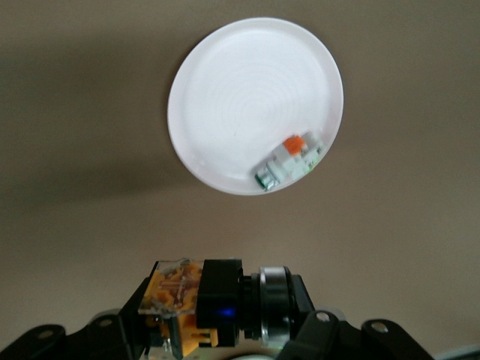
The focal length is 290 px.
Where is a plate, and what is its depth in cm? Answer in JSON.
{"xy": [240, 90], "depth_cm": 29.8}
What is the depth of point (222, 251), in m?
0.406
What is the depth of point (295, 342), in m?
0.090
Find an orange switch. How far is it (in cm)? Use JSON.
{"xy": [217, 296], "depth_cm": 11.9}
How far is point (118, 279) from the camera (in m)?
0.397
